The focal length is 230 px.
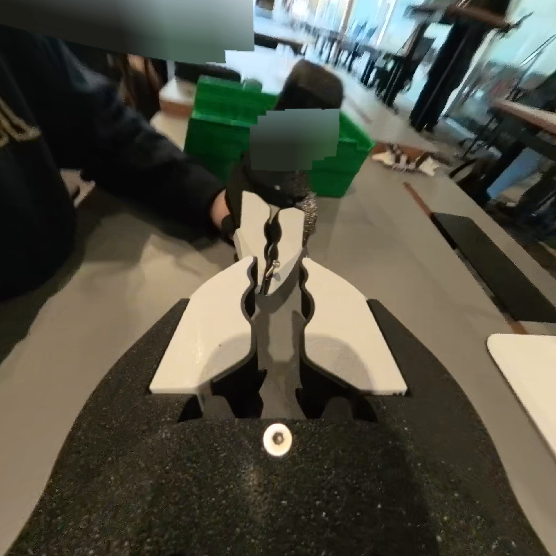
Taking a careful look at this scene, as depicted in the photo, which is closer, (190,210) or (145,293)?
(145,293)

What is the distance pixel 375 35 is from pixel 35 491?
6.916m

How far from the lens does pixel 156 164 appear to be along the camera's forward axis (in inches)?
11.52

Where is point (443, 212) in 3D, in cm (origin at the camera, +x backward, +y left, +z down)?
(-49.6, -35.2, -13.8)

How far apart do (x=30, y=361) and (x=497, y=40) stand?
647.2 cm

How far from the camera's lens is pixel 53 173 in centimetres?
23.3

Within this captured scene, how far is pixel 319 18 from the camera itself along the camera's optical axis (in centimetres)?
437.8

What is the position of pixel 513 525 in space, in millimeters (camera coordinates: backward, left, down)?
(-41, -41, 43)

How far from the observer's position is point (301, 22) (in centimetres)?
412.0

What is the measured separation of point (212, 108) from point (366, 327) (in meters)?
0.548

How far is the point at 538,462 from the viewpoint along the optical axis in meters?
0.211

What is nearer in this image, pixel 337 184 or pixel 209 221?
pixel 209 221

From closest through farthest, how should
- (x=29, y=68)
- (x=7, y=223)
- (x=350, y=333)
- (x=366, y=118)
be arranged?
(x=350, y=333) → (x=7, y=223) → (x=29, y=68) → (x=366, y=118)

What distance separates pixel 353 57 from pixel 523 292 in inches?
221.73

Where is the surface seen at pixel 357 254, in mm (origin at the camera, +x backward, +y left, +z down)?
(-351, -120, -35)

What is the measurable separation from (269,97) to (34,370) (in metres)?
0.550

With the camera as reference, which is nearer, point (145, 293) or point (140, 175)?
point (145, 293)

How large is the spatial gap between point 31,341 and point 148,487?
238mm

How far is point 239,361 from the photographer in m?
0.069

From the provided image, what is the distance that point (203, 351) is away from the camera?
72mm

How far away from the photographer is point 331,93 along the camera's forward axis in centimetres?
17.1

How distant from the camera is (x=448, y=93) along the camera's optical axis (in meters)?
2.720

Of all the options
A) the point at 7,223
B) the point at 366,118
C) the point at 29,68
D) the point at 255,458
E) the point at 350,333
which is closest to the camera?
the point at 255,458
